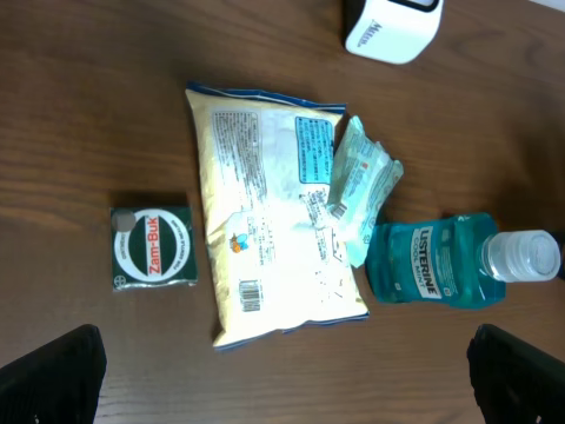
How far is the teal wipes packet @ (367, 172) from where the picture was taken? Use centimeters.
36.1 cm, roughly.
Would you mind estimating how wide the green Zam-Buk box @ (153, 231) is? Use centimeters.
5.8 cm, roughly.
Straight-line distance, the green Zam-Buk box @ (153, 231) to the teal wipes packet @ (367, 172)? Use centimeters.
Straight line: 19.8 cm.
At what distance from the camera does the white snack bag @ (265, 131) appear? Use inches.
Around 11.6 in.
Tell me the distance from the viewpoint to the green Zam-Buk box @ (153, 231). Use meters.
0.293 m or so.
